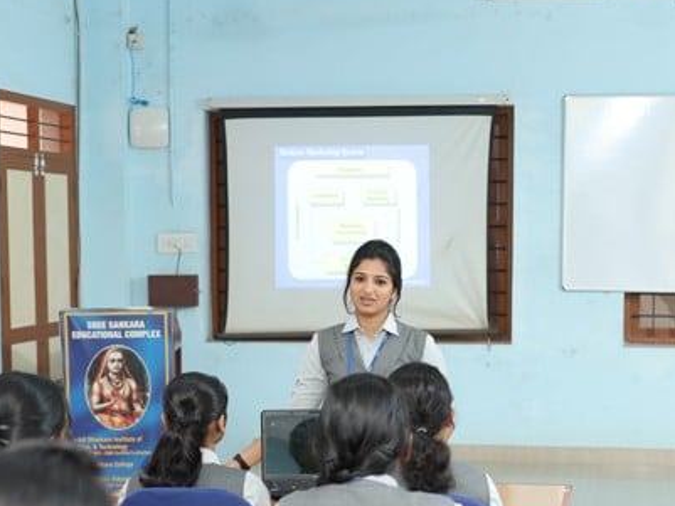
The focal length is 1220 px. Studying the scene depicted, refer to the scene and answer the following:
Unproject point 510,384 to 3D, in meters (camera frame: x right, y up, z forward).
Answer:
(1.08, -0.82, 7.74)

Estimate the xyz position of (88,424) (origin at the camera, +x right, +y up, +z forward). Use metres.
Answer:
(-1.29, -0.89, 6.23)

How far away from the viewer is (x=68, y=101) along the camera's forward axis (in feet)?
25.2

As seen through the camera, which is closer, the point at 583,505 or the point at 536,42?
the point at 583,505

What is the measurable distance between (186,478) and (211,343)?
4667 millimetres

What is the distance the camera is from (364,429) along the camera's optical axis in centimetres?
236

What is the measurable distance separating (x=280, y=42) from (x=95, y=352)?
2.58 m

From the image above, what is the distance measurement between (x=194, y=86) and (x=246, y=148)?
0.54 metres

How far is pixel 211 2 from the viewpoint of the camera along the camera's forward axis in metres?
7.84

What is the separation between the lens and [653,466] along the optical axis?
7528 millimetres

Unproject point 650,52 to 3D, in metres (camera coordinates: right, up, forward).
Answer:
(1.87, 1.20, 7.58)

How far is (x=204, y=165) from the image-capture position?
7894mm

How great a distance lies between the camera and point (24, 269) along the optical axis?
7001 millimetres

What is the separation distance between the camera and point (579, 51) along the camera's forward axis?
7.63 metres

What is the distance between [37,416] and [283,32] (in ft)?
17.2

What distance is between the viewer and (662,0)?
7.55 meters

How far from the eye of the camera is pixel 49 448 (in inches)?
47.1

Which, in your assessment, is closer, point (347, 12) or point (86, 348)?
point (86, 348)

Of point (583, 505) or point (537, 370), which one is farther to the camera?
point (537, 370)

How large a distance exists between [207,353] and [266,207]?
1032 mm

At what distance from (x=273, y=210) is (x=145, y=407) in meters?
1.96
